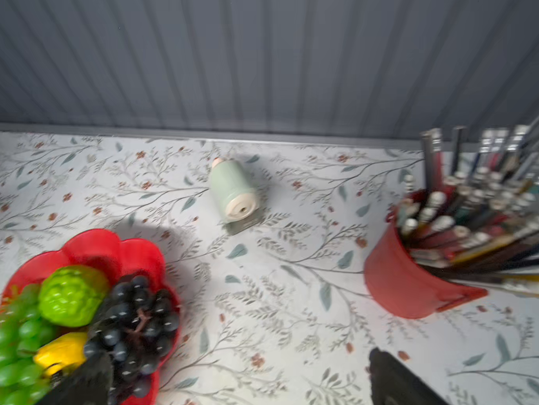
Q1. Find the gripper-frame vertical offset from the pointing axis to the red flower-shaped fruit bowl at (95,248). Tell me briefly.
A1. You'd move 0.118m down.

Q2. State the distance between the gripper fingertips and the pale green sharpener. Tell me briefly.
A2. Close to 0.241m.

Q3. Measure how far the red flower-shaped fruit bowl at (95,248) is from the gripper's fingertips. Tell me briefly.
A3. Around 0.346m to the red flower-shaped fruit bowl.

